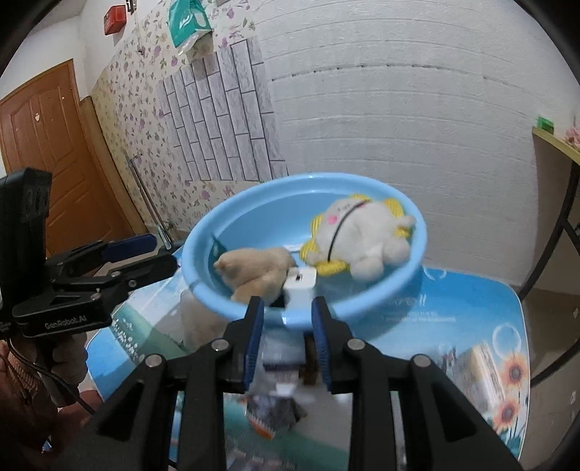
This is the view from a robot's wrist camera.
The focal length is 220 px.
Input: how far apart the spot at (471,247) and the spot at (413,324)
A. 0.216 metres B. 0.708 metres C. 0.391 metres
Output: B
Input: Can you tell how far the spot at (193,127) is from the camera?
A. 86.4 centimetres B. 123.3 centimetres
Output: A
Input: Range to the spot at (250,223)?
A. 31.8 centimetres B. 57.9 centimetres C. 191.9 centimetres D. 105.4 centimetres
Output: A
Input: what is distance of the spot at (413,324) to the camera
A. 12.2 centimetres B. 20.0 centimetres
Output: B
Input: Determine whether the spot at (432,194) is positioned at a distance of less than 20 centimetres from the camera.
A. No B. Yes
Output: A
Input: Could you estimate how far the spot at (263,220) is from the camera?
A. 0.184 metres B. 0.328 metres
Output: B
